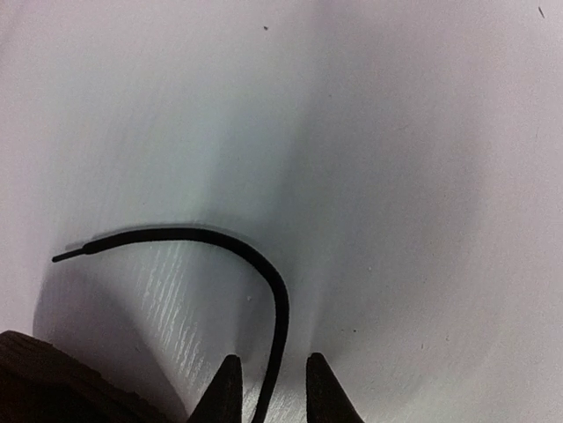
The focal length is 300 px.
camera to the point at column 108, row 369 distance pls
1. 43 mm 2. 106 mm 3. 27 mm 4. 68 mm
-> 2
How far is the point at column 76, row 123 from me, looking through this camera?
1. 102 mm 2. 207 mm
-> 1
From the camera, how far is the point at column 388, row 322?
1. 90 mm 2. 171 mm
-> 1
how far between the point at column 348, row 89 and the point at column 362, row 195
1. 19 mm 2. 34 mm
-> 2
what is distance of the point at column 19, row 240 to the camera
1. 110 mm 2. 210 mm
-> 1
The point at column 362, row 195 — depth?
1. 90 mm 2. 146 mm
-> 1
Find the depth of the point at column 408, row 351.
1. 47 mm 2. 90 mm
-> 2
